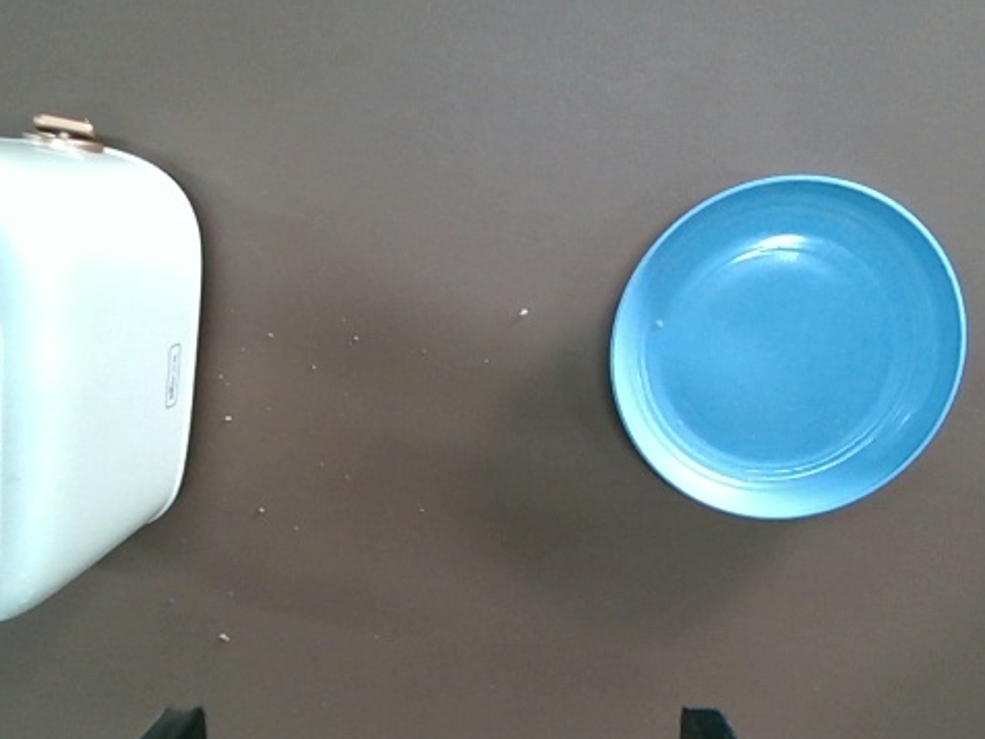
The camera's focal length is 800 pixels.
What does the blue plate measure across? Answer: Roughly 0.197 m.
